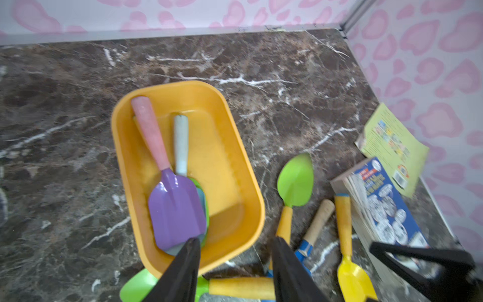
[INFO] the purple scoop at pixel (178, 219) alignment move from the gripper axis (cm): left: 8.2, down: 10.6
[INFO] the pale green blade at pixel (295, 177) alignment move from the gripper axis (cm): right: 11.9, down: 10.8
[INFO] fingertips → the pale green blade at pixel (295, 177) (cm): 26.6
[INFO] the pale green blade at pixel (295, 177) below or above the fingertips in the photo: above
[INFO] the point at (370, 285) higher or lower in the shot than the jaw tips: lower
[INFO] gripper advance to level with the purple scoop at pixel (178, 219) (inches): 4.5
